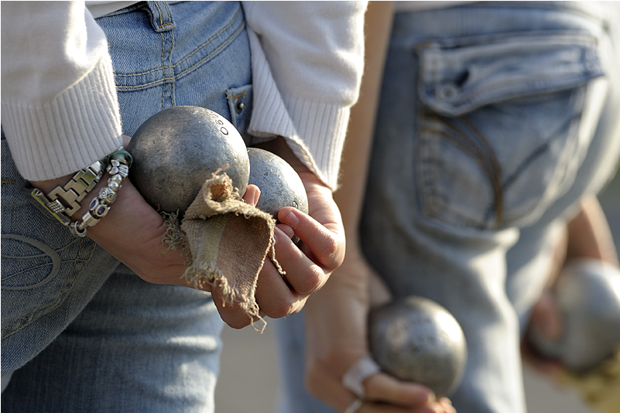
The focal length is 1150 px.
Side to side, the width of the metal petanque ball at (184, 155) is about 7 cm.
The straight-line distance between the metal petanque ball at (184, 155) and the frayed burlap rag at (224, 243) is 6 cm.
The estimated width of the frayed burlap rag at (224, 243) is 6 cm.
The metal petanque ball at (184, 155) is at a depth of 72 cm.
